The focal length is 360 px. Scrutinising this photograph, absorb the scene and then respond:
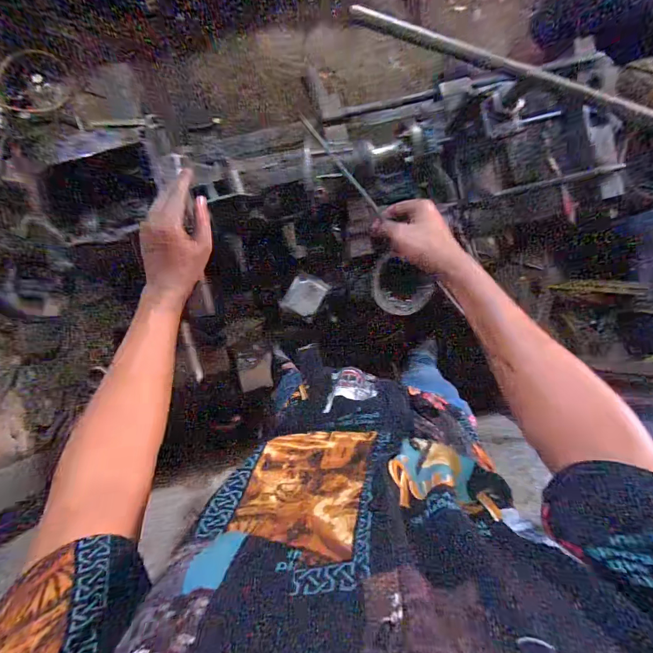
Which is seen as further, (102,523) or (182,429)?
(182,429)

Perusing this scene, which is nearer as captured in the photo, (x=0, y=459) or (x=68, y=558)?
(x=68, y=558)

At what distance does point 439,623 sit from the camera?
166 mm

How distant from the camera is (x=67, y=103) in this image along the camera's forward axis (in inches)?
48.90

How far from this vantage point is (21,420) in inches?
47.12

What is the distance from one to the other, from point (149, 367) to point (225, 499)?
0.164m

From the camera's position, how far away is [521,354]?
1.108 feet

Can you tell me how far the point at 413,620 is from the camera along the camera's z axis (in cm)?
16.9

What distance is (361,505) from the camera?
0.849 ft

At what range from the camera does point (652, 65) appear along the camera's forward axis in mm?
1281

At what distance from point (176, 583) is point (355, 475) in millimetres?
150

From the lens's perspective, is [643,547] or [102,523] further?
[102,523]

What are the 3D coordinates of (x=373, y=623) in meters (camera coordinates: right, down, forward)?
(0.023, 0.147, 0.176)

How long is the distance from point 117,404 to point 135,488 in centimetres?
7.8

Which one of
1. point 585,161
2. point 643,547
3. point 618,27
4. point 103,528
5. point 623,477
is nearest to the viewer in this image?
point 643,547

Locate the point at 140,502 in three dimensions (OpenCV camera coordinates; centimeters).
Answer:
(-16.9, 16.0, 32.4)

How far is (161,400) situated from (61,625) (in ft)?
0.645

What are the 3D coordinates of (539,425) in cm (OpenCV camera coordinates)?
(19.7, 9.2, 33.0)

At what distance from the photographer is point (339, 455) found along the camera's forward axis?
0.335 m

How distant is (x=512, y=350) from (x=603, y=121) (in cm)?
62.8

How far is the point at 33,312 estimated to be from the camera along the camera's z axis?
1328 mm

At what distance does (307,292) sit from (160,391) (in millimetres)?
384

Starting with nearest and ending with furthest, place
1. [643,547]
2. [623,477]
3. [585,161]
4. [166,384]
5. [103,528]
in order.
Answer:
[643,547] → [623,477] → [103,528] → [166,384] → [585,161]
